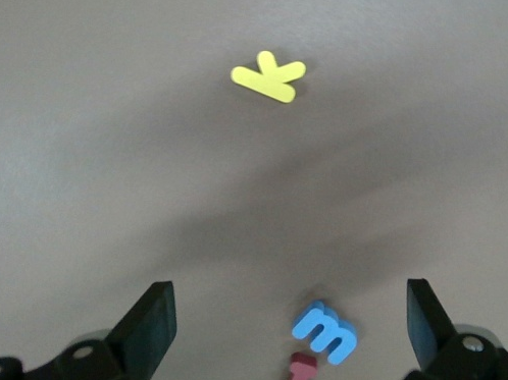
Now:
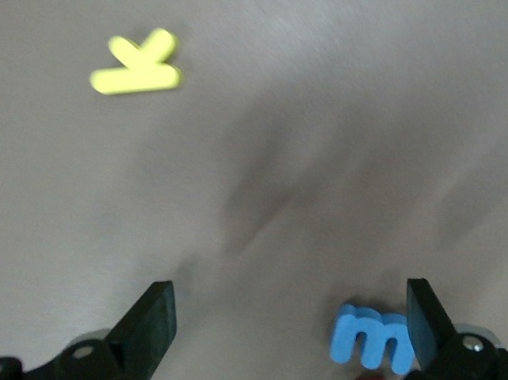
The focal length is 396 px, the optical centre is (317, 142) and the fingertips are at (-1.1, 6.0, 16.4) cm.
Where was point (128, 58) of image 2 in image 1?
[266, 68]
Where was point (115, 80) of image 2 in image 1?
[248, 78]
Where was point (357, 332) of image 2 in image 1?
[317, 324]
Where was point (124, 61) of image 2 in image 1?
[263, 69]
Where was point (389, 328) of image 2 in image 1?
[341, 330]
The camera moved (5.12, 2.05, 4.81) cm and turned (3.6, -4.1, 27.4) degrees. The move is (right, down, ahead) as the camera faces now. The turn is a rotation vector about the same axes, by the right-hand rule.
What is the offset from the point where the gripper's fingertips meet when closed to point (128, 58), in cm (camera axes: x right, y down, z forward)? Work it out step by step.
Match in image 1: (266, 68)
Lens distortion: small
Without the rotation = (266, 68) rotated by (-3.6, 4.1, -27.4) degrees = (272, 118)
Parallax in x = 272 - 128 = 144 px
Pixels from centre = 272 - 317 = -45 px
Depth = (focal length * move right - pixels from centre * move ahead) / parallax = (396 * 5.12 - (-45) * 4.81) / 144 = (2027.52 - (-216.45)) / 144 = 2243.97 / 144 = 15.6 cm
Right of the camera = (x - centre x) * depth / focal length = (128 - 317) * 15.6 / 396 = -7.4 cm
Down from the camera = (y - centre y) * depth / focal length = (58 - 142) * 15.6 / 396 = -3.3 cm
Offset = (right, down, depth) - fingertips = (-7.4, -3.3, 15.6) - (-1.1, 6.0, 16.4) = (-6.3, -9.3, -0.8) cm
Would the fingertips close on that exact spot? no
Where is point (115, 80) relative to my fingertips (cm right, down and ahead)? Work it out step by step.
Match in image 1: (248, 78)
Lens distortion: small
Without the rotation = (248, 78) rotated by (-3.6, 4.1, -27.4) degrees = (261, 135)
Parallax in x = 261 - 115 = 146 px
Pixels from centre = 261 - 317 = -56 px
Depth = (focal length * move right - pixels from centre * move ahead) / parallax = (396 * 5.12 - (-56) * 4.81) / 146 = (2027.52 - (-269.36)) / 146 = 2296.88 / 146 = 15.7 cm
Right of the camera = (x - centre x) * depth / focal length = (115 - 317) * 15.7 / 396 = -8.0 cm
Down from the camera = (y - centre y) * depth / focal length = (80 - 142) * 15.7 / 396 = -2.5 cm
Offset = (right, down, depth) - fingertips = (-8.0, -2.5, 15.7) - (-1.1, 6.0, 16.4) = (-6.9, -8.5, -0.7) cm
Would the fingertips close on that exact spot? no
